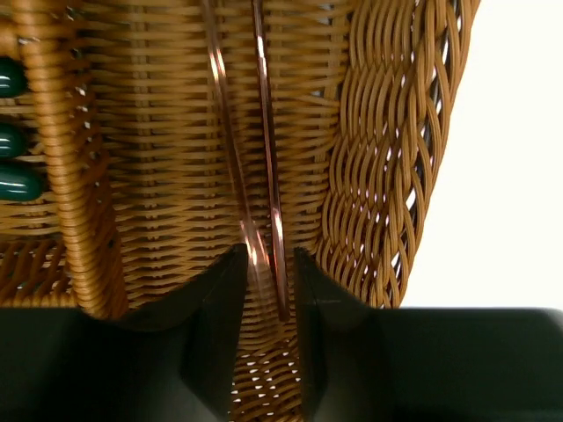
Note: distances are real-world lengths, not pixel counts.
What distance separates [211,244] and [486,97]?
17.8 cm

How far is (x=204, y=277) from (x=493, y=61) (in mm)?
196

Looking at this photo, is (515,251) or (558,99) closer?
(558,99)

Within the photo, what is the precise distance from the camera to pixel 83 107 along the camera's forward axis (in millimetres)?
112

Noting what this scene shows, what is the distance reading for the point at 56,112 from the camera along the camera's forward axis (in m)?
0.091

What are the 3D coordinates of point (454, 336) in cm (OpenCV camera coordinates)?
(1.6, 1.1, 3.2)

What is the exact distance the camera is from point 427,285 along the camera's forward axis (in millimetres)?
255

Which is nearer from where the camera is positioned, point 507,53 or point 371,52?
point 371,52

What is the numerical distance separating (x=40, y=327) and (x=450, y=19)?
0.132 meters

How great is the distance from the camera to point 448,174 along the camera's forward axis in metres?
0.216

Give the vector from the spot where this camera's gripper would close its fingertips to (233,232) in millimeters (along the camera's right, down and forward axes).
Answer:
(-19, -7, 33)

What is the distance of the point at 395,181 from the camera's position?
137mm

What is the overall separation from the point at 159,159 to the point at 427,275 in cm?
19.8

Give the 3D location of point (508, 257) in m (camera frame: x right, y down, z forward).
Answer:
(0.177, 0.034, 0.267)

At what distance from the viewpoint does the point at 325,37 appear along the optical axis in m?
0.154

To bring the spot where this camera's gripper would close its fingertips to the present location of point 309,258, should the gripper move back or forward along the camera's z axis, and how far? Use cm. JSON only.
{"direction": "back", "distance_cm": 2.4}

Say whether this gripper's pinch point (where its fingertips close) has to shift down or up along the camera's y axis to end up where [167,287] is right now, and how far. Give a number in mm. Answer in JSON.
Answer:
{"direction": "down", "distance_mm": 23}

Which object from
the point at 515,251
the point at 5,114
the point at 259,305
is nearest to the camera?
the point at 5,114

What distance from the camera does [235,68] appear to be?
0.149 metres

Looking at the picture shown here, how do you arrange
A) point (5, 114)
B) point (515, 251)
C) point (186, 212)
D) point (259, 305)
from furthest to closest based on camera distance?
1. point (515, 251)
2. point (259, 305)
3. point (186, 212)
4. point (5, 114)

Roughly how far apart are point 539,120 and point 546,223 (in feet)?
0.297

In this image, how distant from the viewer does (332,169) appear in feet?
0.576

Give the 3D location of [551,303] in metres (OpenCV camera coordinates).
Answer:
(0.247, 0.082, 0.313)

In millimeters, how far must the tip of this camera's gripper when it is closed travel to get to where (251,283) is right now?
53

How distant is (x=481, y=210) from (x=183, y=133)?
0.203 meters

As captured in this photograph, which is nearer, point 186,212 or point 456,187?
point 186,212

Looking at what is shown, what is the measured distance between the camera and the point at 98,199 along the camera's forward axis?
0.416 ft
